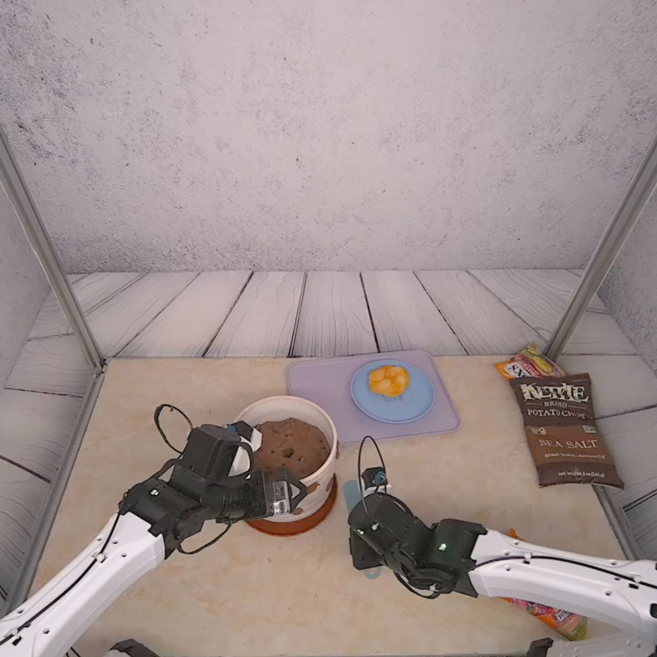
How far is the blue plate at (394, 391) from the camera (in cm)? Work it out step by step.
Actual size ≈ 19.9 cm
Edge pixels: (352, 391), (436, 391)
Size in pixels = 436 - 352 = 84 px
Focal length ≈ 480 px
Distance from the camera = focal length * actual size / size in pixels = 480 * 19.9 / 84 = 113.7 cm
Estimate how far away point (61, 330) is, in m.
1.115
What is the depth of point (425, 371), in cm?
118.4
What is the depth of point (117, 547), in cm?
50.2
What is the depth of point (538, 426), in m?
1.064
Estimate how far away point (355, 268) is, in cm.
107.3
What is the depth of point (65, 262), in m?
1.057
